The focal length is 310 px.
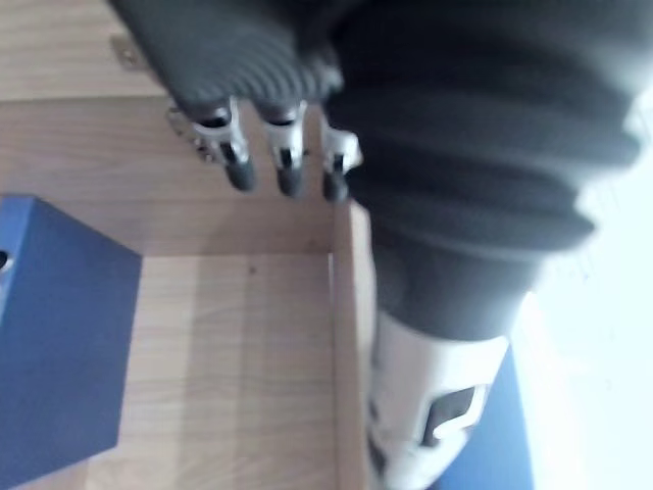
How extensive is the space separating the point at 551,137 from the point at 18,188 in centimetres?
42.9

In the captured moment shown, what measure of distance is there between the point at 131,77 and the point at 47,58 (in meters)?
0.042

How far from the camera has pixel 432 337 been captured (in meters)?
0.092

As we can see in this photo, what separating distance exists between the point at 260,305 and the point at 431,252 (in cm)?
48.9

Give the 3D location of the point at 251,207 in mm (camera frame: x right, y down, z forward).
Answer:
(-97, -52, 362)

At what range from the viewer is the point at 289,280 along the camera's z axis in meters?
0.535

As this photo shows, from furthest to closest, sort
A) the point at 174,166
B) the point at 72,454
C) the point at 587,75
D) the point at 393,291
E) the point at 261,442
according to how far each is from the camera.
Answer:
the point at 261,442
the point at 72,454
the point at 174,166
the point at 393,291
the point at 587,75

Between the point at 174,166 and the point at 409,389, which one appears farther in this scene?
the point at 174,166

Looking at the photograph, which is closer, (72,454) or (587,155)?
(587,155)

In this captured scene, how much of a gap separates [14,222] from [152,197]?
0.135 meters

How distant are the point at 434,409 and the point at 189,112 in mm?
144

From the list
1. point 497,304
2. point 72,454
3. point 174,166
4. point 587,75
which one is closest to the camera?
point 587,75

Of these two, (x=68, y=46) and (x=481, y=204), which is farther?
(x=68, y=46)

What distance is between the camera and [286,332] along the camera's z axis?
512 mm

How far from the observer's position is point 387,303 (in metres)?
0.094

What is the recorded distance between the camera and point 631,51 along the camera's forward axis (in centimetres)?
3.9

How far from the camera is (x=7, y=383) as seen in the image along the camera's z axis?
28.7 centimetres

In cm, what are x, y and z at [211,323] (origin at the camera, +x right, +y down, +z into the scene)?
(-20.1, 11.7, 50.5)

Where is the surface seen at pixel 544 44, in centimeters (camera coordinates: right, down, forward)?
(2.7, -2.6, 3.9)

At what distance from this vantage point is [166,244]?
0.468 m

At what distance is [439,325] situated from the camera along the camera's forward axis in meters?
0.088

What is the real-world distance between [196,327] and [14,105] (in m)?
0.374

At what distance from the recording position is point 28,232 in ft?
1.029
